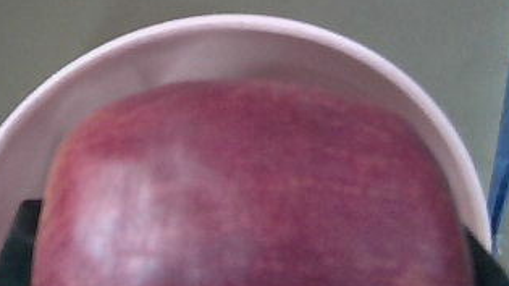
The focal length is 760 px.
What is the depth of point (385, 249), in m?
0.112
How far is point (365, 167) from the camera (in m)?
0.120
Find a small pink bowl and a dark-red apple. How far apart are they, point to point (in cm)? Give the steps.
Small pink bowl: at (207, 46), depth ≈ 18.1 cm
Dark-red apple: at (251, 280), depth ≈ 10.7 cm
Difference in the image plane ≈ 3.4 cm
Depth difference = 18.1 - 10.7 = 7.4 cm
Straight-line distance = sqrt(difference in the image plane^2 + depth difference^2) = sqrt(3.4^2 + 7.4^2) = 8.1 cm
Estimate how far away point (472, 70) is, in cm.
22.1
